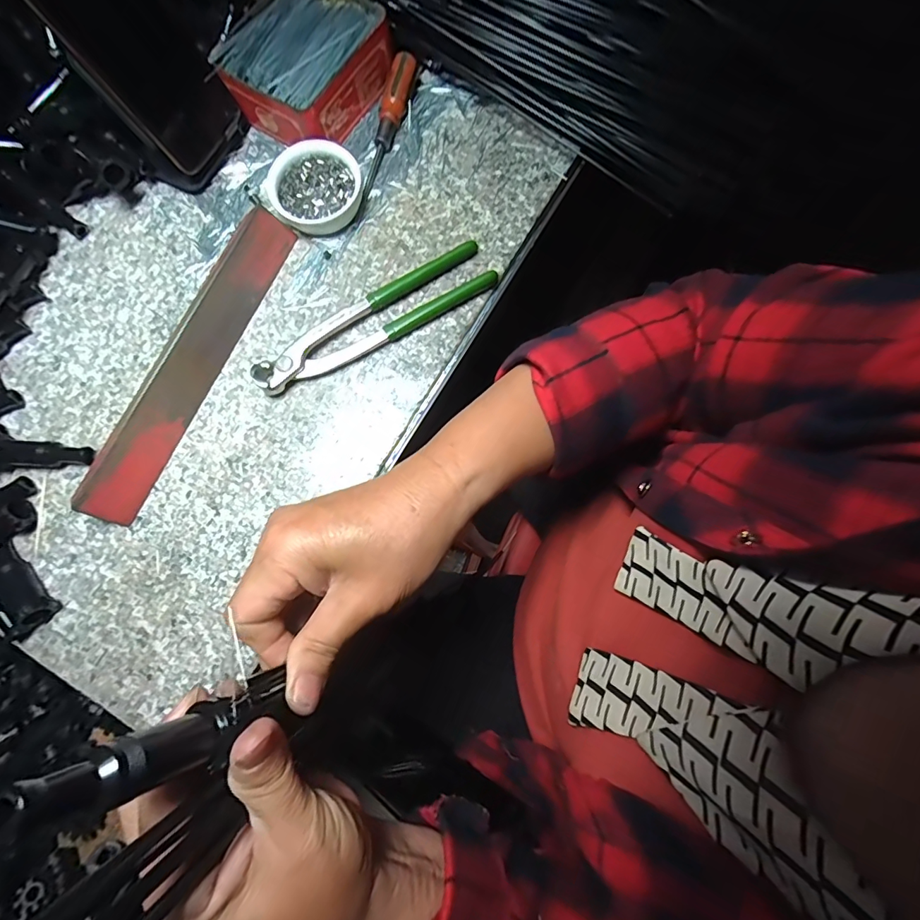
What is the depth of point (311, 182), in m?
0.362
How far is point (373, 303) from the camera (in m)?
0.353
